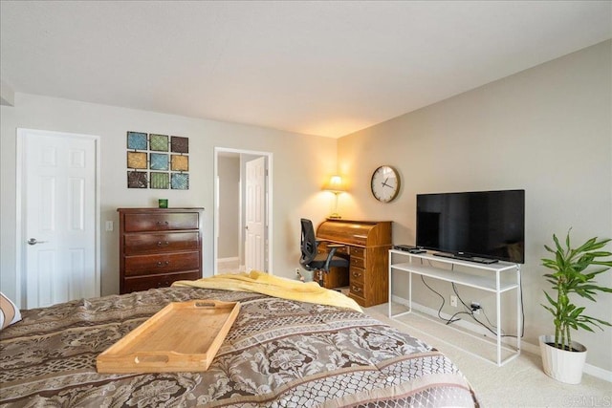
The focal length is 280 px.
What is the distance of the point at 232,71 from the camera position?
253cm

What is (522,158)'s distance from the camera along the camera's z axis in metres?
2.58

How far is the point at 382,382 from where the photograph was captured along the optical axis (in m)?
0.94

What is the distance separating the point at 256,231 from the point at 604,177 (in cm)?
418

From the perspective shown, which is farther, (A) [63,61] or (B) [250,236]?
(B) [250,236]

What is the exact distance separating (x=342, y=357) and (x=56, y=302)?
3690 millimetres

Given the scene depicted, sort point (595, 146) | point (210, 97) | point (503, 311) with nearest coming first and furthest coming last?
point (595, 146) < point (503, 311) < point (210, 97)

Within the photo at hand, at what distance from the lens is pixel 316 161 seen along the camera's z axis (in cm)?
478

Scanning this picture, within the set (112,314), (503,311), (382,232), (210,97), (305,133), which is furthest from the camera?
(305,133)

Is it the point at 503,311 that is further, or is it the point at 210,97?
the point at 210,97

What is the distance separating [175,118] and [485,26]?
353 centimetres

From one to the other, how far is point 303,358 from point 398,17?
205cm

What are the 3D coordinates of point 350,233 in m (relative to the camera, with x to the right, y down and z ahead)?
(0.63, 0.42, 3.96)

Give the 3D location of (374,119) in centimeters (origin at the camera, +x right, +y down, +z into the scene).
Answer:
(97, -119, 395)

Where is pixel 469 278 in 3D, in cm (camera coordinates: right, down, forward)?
(155, 71, 265)

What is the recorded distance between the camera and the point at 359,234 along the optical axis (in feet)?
12.3

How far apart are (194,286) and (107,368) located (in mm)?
1093

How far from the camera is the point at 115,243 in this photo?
3.44 metres

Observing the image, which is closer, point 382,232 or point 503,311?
point 503,311

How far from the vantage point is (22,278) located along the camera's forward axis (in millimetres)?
3039

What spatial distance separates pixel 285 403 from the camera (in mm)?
831

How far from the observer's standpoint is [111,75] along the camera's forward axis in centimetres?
262

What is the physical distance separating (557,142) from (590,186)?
43 cm
